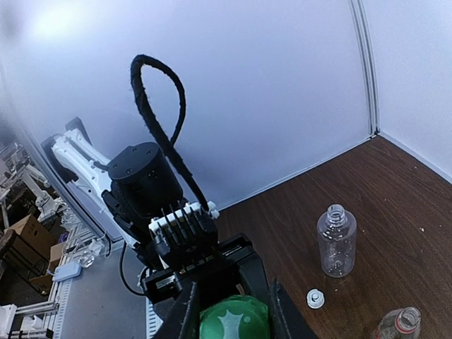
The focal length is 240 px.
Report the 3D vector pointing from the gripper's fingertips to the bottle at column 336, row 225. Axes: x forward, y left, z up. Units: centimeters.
(24.9, -16.5, -3.5)
